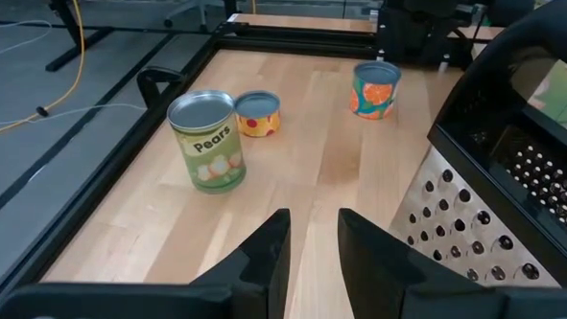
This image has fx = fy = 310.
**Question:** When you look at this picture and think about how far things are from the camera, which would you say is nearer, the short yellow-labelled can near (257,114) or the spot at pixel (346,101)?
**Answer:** The short yellow-labelled can near (257,114)

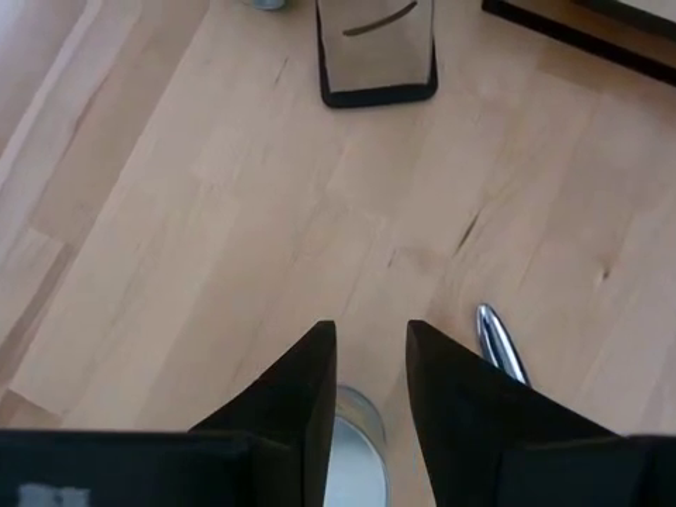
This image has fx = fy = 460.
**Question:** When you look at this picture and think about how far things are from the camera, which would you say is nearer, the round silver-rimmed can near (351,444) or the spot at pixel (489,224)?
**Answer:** The round silver-rimmed can near (351,444)

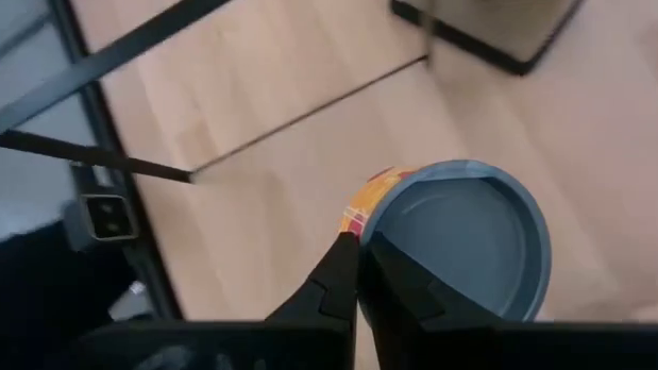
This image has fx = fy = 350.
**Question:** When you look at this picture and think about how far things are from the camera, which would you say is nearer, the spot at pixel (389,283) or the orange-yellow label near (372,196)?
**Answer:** The spot at pixel (389,283)

